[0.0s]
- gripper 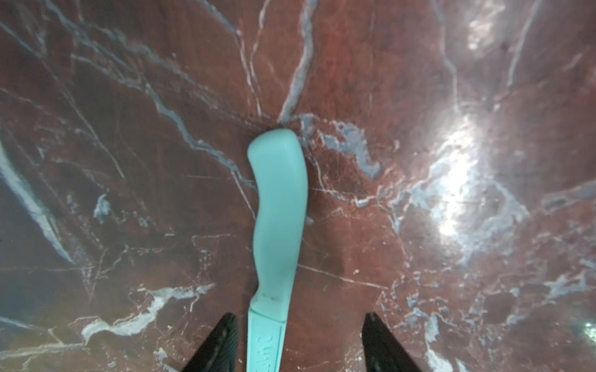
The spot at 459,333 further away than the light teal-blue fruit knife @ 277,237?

Yep.

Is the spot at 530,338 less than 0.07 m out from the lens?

Nope.

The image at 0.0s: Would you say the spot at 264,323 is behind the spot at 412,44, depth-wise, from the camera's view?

Yep.

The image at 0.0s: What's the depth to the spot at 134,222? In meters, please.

0.107 m.

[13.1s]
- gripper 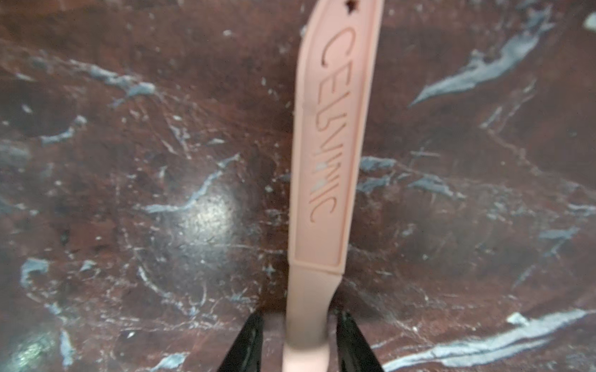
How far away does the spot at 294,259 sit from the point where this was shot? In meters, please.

0.084 m.

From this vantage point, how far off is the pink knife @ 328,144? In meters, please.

0.069 m.

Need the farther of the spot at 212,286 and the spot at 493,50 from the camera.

The spot at 212,286.

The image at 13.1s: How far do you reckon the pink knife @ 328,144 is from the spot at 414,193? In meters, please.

0.034 m.

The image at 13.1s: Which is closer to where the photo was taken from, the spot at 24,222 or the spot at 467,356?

The spot at 24,222.

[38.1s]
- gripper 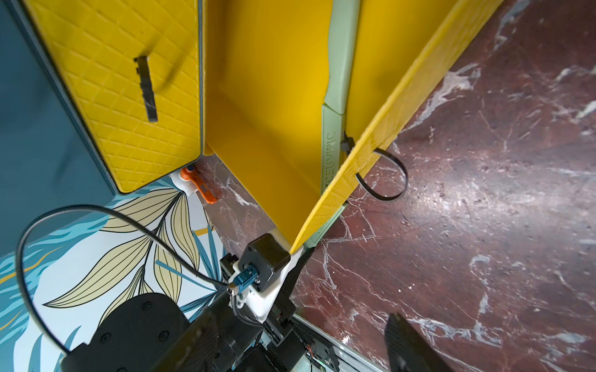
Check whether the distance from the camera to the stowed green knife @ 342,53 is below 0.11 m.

Nope.

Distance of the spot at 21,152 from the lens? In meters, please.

0.119 m.

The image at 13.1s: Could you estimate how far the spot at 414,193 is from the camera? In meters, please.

0.079 m.

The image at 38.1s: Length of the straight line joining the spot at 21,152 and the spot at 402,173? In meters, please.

0.225 m.

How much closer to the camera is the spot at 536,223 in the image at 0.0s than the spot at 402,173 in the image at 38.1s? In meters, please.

0.093 m.

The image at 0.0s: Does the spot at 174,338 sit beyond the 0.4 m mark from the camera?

Nope.

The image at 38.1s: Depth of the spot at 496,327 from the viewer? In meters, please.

0.185 m.

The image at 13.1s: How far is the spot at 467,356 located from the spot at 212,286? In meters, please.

0.117 m.

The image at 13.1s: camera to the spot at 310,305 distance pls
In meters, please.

0.090 m.

